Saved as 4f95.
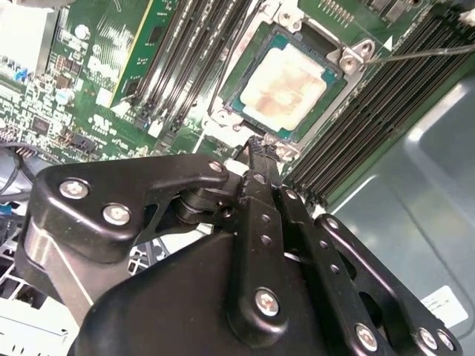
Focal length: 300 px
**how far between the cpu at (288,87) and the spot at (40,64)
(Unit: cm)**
15.4 centimetres.

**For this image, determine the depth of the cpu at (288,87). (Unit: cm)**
18.0 centimetres.

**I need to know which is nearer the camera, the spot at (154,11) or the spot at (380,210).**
The spot at (154,11).

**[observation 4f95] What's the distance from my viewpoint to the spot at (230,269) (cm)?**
7.3 centimetres.

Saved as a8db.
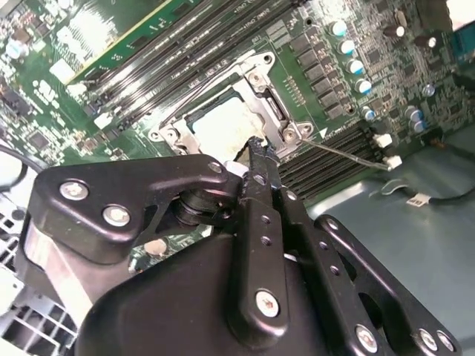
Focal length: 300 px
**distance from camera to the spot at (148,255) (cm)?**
26.9 centimetres.

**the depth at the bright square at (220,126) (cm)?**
20.1 centimetres.

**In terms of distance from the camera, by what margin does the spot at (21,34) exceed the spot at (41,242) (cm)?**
10.9 centimetres.

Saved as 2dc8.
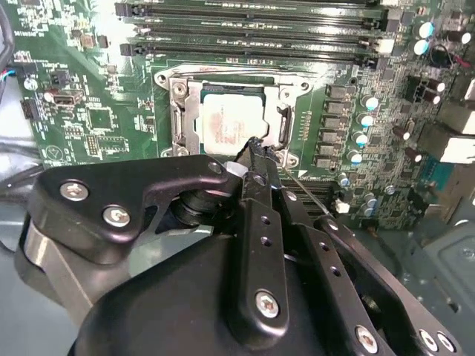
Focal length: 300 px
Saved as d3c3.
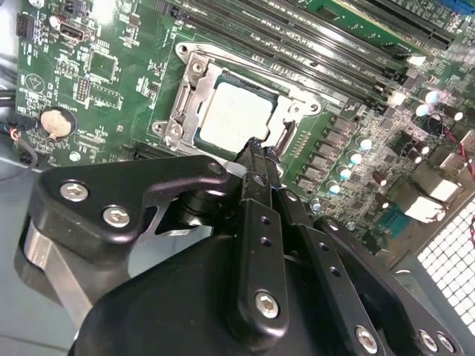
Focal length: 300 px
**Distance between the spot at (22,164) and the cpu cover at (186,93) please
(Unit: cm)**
13.6 centimetres.

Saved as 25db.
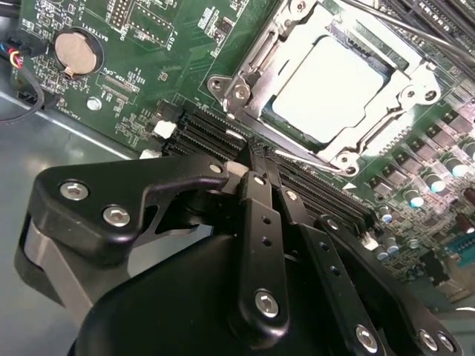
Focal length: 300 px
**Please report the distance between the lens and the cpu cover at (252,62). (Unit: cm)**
13.9 centimetres.

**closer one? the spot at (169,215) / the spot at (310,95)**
The spot at (169,215).

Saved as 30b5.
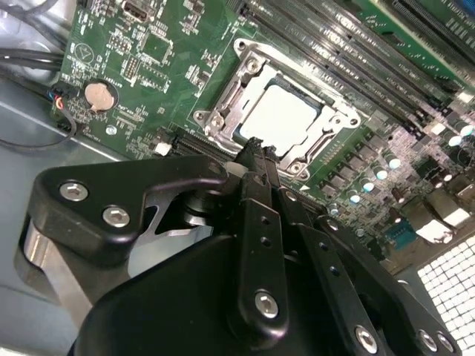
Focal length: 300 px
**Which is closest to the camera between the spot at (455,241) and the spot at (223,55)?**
The spot at (223,55).

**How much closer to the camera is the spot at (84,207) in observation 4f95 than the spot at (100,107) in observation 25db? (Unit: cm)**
9.7 centimetres.

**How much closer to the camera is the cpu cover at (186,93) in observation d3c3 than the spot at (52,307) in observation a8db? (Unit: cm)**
5.8 centimetres.

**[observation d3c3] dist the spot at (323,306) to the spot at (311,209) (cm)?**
16.7 centimetres.

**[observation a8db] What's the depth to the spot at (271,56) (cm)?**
18.7 centimetres.

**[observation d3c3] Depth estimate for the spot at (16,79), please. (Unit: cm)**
20.4 centimetres.

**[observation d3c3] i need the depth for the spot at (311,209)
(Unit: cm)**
23.5 centimetres.

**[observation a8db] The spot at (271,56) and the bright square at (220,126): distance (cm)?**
5.5 centimetres.

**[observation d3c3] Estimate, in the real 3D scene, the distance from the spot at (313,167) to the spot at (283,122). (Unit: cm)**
4.3 centimetres.

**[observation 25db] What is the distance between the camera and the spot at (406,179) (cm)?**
17.7 centimetres.

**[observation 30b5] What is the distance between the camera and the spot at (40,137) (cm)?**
20.5 centimetres.

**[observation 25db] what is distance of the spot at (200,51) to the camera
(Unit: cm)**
14.4 centimetres.

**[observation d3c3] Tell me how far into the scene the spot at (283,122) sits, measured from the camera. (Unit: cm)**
20.2 centimetres.

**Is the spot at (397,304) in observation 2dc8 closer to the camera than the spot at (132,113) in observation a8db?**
Yep.

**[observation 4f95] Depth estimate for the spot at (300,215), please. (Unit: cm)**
11.5 centimetres.

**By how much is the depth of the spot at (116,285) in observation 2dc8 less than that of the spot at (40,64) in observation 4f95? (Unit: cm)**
11.5 centimetres.

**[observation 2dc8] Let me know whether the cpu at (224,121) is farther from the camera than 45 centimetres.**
Nope.

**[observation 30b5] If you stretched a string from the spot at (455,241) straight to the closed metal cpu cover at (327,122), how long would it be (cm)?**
13.6 centimetres.

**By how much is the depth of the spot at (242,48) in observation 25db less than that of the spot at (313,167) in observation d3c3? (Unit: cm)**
7.8 centimetres.

